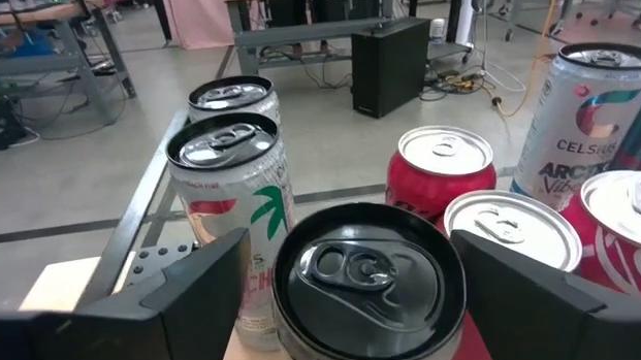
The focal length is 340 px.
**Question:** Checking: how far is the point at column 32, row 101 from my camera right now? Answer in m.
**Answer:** Depth: 2.685 m.

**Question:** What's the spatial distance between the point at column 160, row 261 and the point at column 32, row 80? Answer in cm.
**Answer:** ~329.1 cm

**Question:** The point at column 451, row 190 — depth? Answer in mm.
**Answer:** About 180 mm.

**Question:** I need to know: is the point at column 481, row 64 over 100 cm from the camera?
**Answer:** yes

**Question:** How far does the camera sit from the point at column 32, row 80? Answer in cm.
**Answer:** It's about 266.3 cm away.

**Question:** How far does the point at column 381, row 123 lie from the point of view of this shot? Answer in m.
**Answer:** Depth: 2.323 m.

